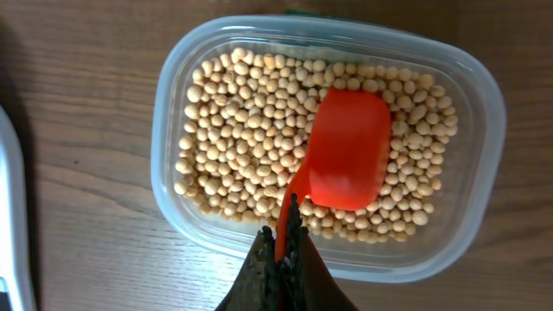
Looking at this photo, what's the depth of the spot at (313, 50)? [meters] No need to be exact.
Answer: about 0.13 m
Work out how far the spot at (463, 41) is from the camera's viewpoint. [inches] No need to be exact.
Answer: about 7 in
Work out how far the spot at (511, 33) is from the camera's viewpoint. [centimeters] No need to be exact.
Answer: about 18 cm
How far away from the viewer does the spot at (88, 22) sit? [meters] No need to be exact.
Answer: about 0.20 m
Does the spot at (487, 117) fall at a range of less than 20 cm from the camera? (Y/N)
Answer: Y
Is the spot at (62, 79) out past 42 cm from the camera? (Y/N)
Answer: N
